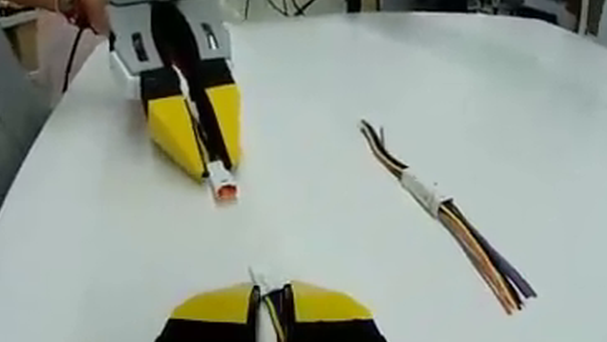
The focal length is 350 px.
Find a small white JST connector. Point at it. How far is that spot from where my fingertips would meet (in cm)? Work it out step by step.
Where the fingertips would meet: at (295, 275), depth ≈ 12.8 cm
Small white JST connector: at (223, 183), depth ≈ 18.1 cm
Ahead = object depth - fingertip depth = 18.1 - 12.8 = 5.3 cm
Right of the fingertips ≈ -3.4 cm
Down from the fingertips ≈ -2.9 cm
Total distance = √(ahead² + right² + down²) = √(5.3² + (-3.4)² + (-2.9)²) = 6.9 cm
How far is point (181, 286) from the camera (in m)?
0.132
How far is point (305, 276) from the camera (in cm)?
13.5
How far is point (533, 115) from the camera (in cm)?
25.2
